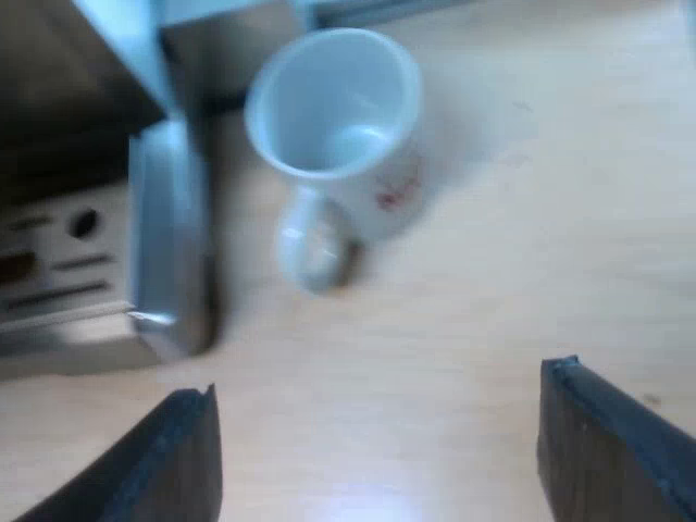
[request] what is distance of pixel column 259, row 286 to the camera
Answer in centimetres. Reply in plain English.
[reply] Measured from the camera, pixel column 259, row 286 is 39.8 centimeters away.
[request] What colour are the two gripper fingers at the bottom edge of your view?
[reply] The gripper fingers are dark, close to black.
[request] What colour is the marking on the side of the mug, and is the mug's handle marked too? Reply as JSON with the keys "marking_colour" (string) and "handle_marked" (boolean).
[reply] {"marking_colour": "red", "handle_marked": false}
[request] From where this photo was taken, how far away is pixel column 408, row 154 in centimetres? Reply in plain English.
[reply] In camera coordinates, pixel column 408, row 154 has a depth of 32.6 centimeters.
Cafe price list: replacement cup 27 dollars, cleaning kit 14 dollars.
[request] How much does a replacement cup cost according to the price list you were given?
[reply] A replacement cup costs 27 dollars.
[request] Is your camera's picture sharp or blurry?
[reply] Blurry and out of focus.
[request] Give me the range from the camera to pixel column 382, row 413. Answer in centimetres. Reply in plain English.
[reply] As far as I can tell, pixel column 382, row 413 is 35.8 centimeters from the camera.
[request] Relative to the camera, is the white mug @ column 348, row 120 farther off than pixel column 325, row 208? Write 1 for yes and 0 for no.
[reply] 1
